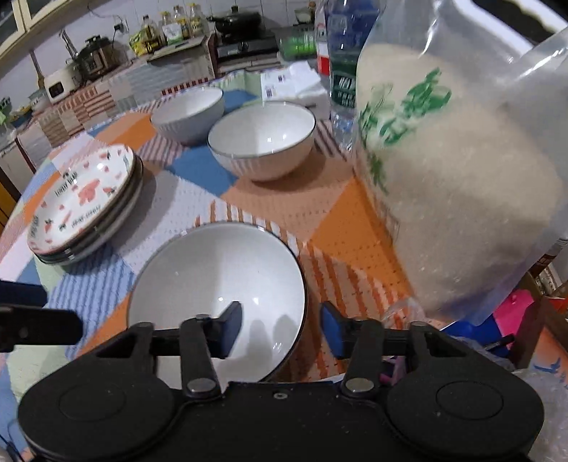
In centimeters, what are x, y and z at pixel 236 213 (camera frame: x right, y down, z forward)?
(-4.8, -1.8, 27.3)

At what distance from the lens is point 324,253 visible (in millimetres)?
229

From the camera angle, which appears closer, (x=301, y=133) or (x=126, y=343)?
(x=126, y=343)

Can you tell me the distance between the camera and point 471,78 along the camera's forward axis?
0.10 meters

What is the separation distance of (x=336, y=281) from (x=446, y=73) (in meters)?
0.17

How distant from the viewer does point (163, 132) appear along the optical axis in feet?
1.11

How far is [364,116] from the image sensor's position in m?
0.16

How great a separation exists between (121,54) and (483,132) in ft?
6.17

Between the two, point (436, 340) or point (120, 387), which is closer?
point (120, 387)

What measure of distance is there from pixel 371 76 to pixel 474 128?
0.09 meters

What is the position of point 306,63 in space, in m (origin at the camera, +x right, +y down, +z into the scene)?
(0.041, -0.294, 0.406)

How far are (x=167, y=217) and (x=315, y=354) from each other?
21.5 centimetres

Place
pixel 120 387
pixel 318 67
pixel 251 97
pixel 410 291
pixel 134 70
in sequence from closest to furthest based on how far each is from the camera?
pixel 120 387, pixel 410 291, pixel 318 67, pixel 251 97, pixel 134 70

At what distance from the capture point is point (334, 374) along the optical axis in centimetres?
16.4

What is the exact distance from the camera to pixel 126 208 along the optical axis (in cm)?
26.4

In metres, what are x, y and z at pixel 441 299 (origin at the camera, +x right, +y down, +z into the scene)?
(0.105, 0.044, 0.152)

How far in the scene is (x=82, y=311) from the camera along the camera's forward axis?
218 millimetres

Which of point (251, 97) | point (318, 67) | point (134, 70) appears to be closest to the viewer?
point (318, 67)

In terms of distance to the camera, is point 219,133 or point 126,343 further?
point 219,133

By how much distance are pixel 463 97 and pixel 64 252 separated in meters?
0.36

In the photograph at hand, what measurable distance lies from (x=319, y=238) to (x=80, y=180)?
0.37 m

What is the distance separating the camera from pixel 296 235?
0.803ft

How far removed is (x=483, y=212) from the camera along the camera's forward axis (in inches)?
4.04
